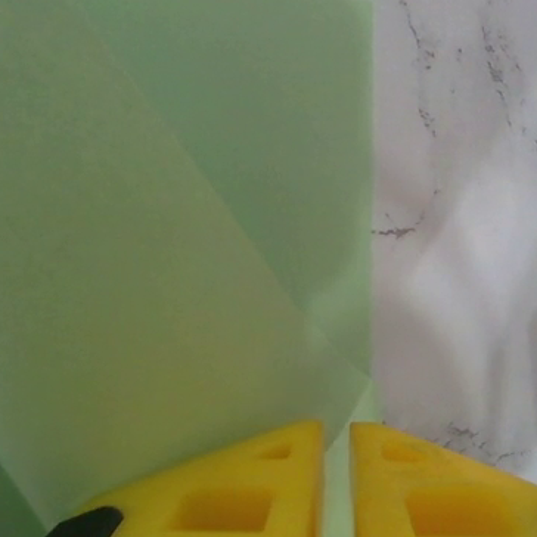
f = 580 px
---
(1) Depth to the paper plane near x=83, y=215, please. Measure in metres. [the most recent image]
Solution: 0.064m
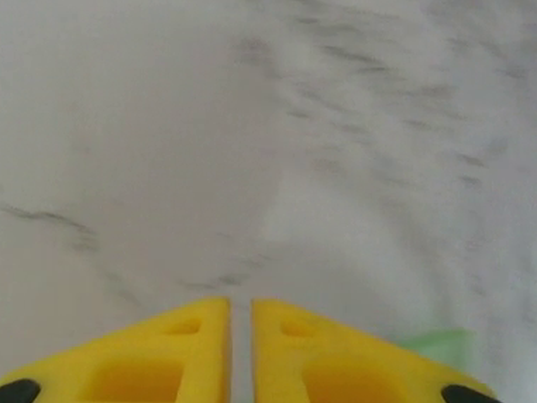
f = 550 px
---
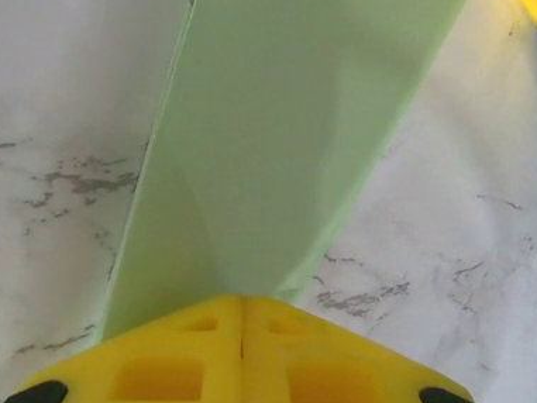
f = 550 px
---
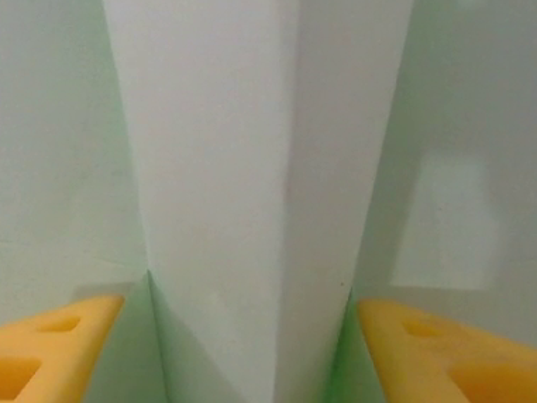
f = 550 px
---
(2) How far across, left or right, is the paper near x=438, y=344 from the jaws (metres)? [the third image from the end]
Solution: Right: 0.065m
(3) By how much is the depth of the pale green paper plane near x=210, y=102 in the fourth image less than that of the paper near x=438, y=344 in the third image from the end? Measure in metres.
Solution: 0.105m
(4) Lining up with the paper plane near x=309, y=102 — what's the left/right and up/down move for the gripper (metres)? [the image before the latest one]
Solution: Right: 0.012m, up: 0.031m
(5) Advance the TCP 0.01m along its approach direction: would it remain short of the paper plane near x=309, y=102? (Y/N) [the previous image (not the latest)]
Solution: Y
